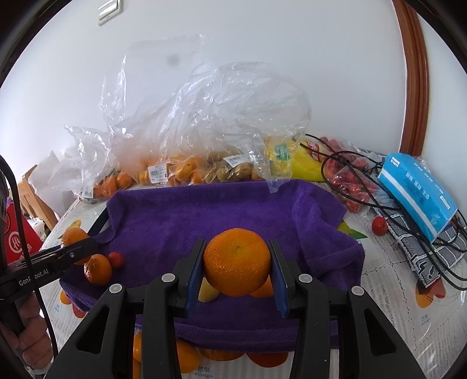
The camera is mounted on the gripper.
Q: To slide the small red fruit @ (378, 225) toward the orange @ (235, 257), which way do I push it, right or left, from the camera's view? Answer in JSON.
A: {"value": "left"}
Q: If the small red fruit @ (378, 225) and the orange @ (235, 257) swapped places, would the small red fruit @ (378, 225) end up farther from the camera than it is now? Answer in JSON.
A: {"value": "no"}
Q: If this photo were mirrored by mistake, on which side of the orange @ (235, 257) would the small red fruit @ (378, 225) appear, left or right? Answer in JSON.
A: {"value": "left"}
